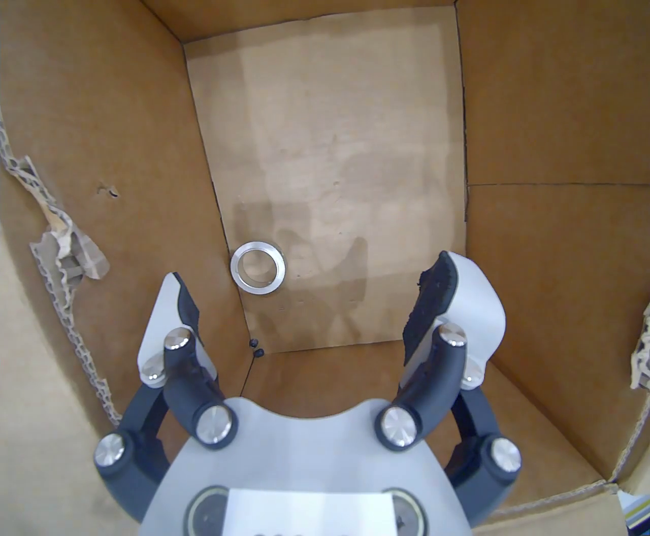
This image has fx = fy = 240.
- closer to viewer the box near x=533, y=127 vs pixel x=47, y=276: Pixel x=47, y=276.
- measured distance pixel x=284, y=54 to the box near x=533, y=127: 0.178 metres.
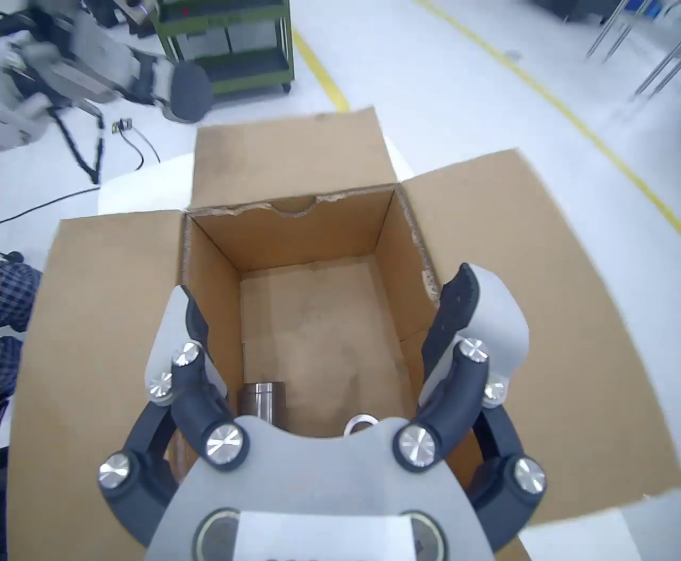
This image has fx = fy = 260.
- closer to viewer pixel x=276, y=221 vs pixel x=458, y=258: Pixel x=458, y=258.
- measured distance the short metal cylinder near x=260, y=395 to pixel x=458, y=258: 0.256 metres.
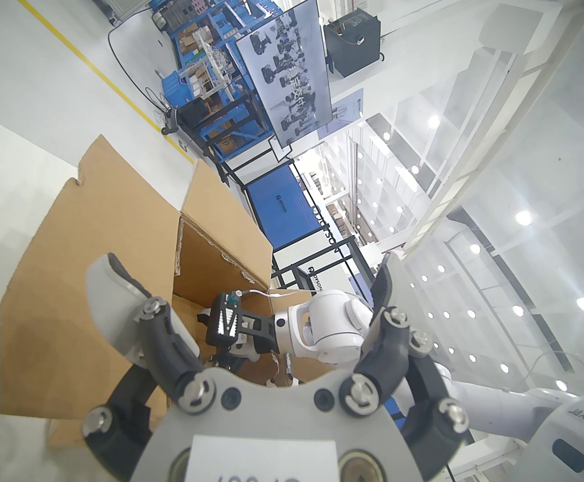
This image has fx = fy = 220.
- closer to viewer pixel x=181, y=303 vs pixel x=291, y=71: Pixel x=181, y=303.
- measured distance pixel x=199, y=256 to pixel x=403, y=218: 7.631 metres.
